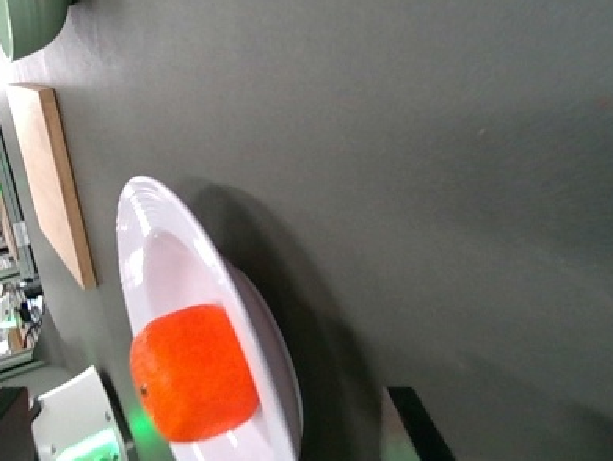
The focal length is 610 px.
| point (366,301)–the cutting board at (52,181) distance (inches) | 22.7 |
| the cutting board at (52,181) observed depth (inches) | 27.2 |
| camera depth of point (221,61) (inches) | 10.4 |
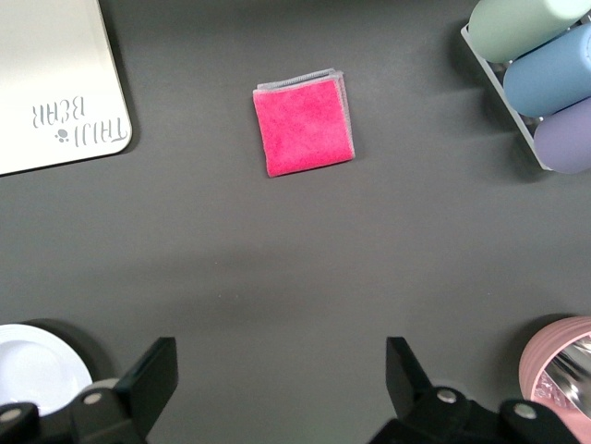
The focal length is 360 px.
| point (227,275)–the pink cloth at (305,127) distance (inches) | 9.7 |
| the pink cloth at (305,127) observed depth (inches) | 18.5 |
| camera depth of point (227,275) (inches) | 21.3 |
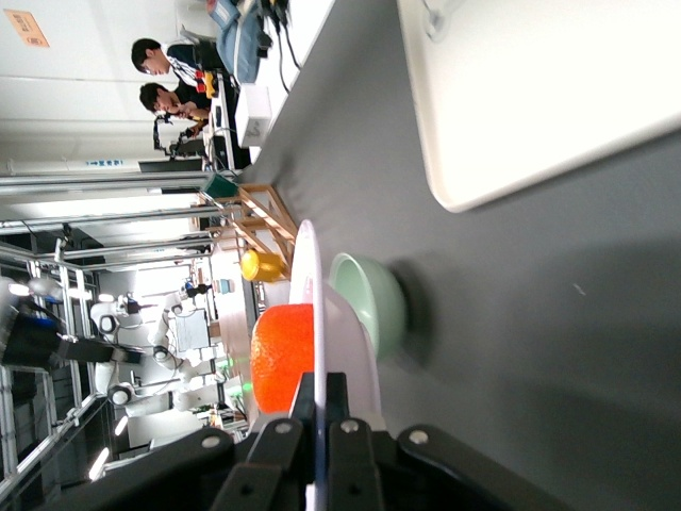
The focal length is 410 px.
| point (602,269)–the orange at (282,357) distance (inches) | 7.6 |
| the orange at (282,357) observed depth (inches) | 8.2 |
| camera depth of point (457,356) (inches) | 15.4 |
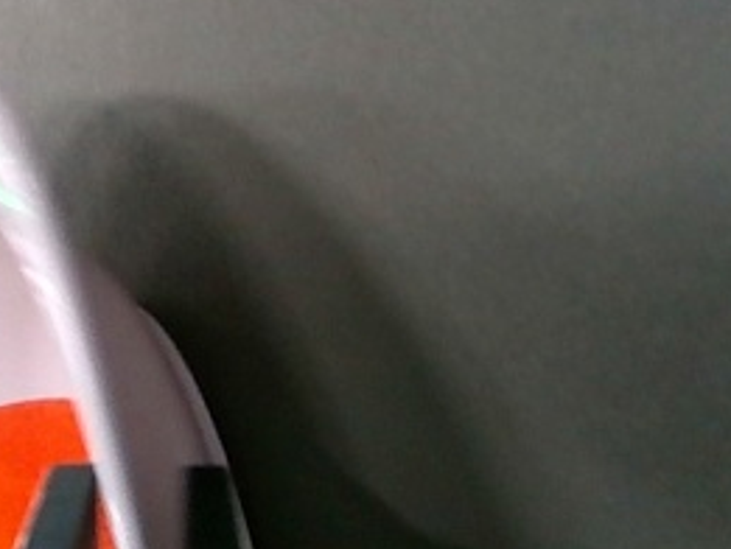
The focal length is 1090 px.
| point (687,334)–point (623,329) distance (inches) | 0.3 |
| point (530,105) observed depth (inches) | 5.0 |
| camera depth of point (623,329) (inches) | 4.9 |
